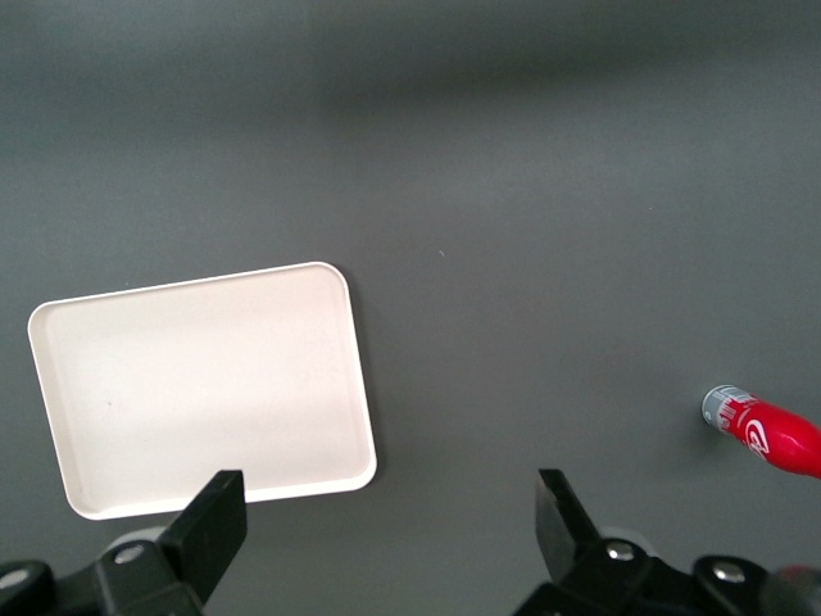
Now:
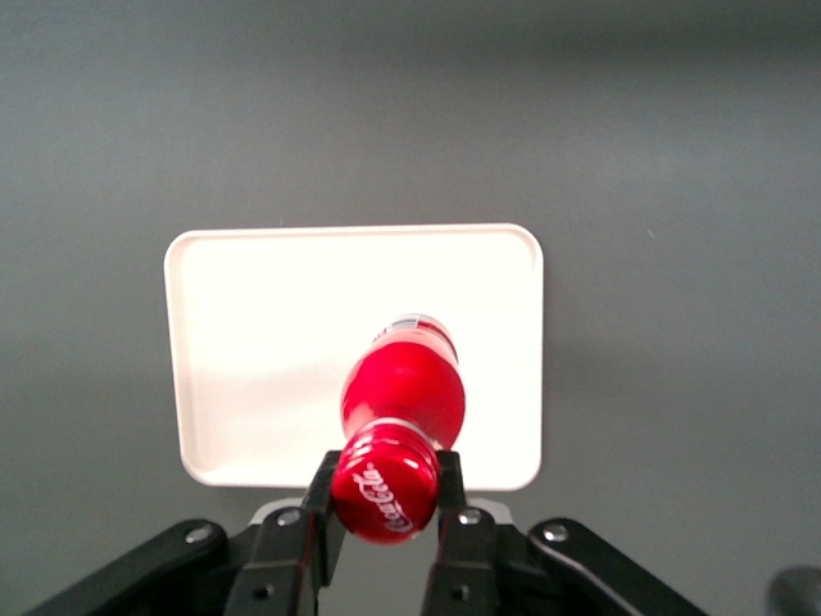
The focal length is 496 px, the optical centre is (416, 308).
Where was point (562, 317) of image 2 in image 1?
[379, 335]
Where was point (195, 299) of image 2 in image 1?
[61, 359]
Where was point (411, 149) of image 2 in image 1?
[225, 207]
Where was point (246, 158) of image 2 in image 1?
[87, 232]
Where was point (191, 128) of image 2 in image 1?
[35, 212]
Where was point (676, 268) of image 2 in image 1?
[471, 280]
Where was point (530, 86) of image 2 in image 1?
[318, 140]
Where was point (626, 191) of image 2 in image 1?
[416, 219]
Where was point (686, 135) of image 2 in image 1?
[459, 164]
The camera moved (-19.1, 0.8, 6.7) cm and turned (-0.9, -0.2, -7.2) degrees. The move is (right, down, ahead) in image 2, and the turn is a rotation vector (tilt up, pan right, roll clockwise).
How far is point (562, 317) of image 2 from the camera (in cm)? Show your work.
Same point in image 1: (379, 335)
Lens distortion: small
Without the rotation = (379, 335) rotated by (0.9, 0.2, 7.2) degrees = (378, 322)
Shift in x = 378 - 562 = -184 px
Pixels from centre = 378 - 416 = -38 px
Depth = (focal length * move right - pixels from centre * move ahead) / shift = (496 * (-19.1) - (-38) * 6.7) / (-184) = (-9473.6 - (-254.6)) / (-184) = -9219 / (-184) = 50.1 cm
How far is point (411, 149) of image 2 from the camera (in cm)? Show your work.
Same point in image 1: (225, 207)
Lens distortion: small
Without the rotation = (225, 207) rotated by (0.9, 0.2, 7.2) degrees = (241, 176)
Shift in x = 241 - 411 = -170 px
Pixels from centre = 241 - 416 = -175 px
Depth = (focal length * move right - pixels from centre * move ahead) / shift = (496 * (-19.1) - (-175) * 6.7) / (-170) = (-9473.6 - (-1172.5)) / (-170) = -8301.1 / (-170) = 48.8 cm
